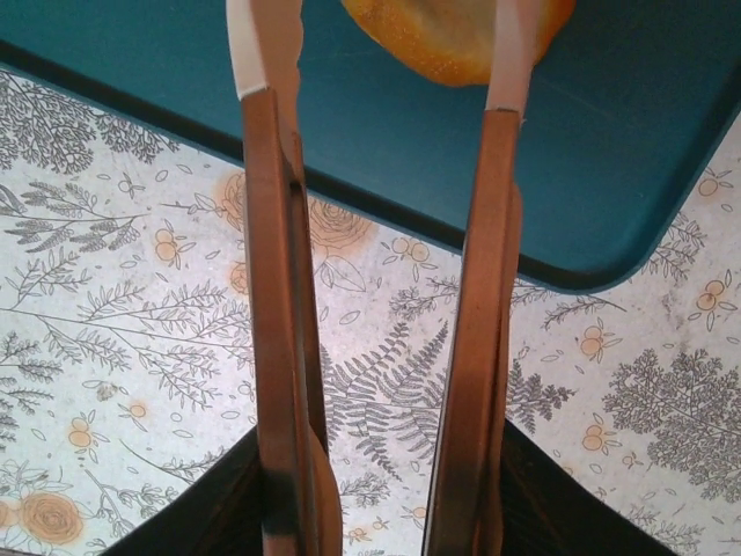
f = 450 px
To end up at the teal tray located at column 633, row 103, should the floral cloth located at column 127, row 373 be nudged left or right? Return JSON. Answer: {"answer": "right"}
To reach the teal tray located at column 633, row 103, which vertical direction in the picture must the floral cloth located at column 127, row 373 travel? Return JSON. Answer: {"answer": "up"}
